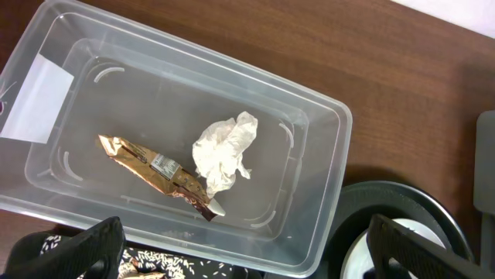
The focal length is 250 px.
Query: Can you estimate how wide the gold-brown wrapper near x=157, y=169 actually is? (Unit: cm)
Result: ~4 cm
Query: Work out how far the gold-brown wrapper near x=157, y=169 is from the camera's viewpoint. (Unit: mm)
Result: ~297 mm
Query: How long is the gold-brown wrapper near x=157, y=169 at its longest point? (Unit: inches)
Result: ~6 in
